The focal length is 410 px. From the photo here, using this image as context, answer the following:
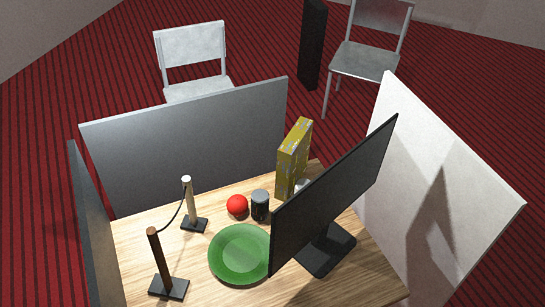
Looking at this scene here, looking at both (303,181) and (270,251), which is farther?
(303,181)

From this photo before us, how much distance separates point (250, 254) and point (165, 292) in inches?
12.05

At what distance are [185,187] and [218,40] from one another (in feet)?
4.748

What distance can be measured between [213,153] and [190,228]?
1.882 ft

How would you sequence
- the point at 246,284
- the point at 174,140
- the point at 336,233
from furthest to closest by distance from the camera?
the point at 174,140 > the point at 336,233 > the point at 246,284

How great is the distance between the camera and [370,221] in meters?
2.004

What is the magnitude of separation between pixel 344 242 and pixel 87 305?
144.2 centimetres

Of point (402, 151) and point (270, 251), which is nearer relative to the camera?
point (270, 251)

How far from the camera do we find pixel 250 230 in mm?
1487

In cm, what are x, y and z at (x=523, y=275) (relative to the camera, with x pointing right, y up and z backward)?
(141.5, -68.4, -232.2)

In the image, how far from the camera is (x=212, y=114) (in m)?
1.813

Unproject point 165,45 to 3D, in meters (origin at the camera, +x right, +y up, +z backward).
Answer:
(-0.627, 0.631, -2.419)

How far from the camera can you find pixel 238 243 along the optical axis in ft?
4.790

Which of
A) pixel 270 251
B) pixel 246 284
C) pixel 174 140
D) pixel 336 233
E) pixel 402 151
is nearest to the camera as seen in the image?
pixel 270 251

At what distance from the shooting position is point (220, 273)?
1365 mm

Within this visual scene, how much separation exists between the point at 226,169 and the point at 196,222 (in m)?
0.645

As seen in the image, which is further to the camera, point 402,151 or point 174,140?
point 174,140

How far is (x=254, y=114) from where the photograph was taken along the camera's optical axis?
1.920 metres

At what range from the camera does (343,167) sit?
116.8 centimetres

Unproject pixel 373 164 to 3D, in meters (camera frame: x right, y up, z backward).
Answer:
(0.335, -0.035, -1.363)

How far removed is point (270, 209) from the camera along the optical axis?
1.571m

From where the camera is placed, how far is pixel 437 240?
61.29 inches

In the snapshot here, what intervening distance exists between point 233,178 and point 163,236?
0.750 meters
